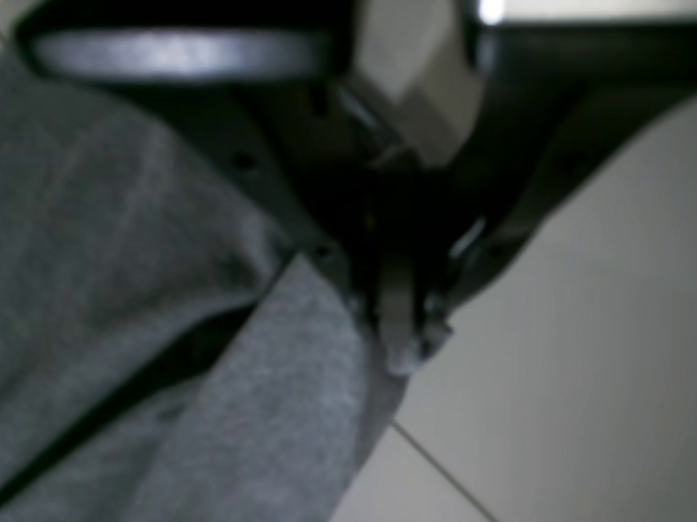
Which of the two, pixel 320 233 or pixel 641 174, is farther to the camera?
pixel 641 174

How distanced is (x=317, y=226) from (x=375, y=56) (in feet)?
0.39

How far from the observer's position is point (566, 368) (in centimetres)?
16.7

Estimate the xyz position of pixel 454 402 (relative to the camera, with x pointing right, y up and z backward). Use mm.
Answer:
(46, -63, -173)

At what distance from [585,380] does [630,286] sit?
4.6 centimetres

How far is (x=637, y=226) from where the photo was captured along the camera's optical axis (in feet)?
0.54

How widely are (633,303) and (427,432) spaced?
10.7 centimetres

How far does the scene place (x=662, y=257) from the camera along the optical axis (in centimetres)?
16.3

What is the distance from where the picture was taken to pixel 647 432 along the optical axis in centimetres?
16.4

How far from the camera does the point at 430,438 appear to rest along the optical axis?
0.571ft

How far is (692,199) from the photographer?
0.16m

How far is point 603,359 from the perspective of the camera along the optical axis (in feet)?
0.54

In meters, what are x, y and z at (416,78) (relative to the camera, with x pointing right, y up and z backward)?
(0.028, 0.076, -0.168)

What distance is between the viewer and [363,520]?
0.18 m

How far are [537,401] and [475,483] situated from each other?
0.145 ft

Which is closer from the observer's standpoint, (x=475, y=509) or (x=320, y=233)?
(x=320, y=233)

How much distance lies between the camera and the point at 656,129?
16.1 centimetres

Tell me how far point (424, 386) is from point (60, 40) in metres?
0.16

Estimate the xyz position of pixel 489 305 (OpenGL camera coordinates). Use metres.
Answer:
(0.061, -0.020, -0.170)

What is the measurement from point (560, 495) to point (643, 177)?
0.466ft
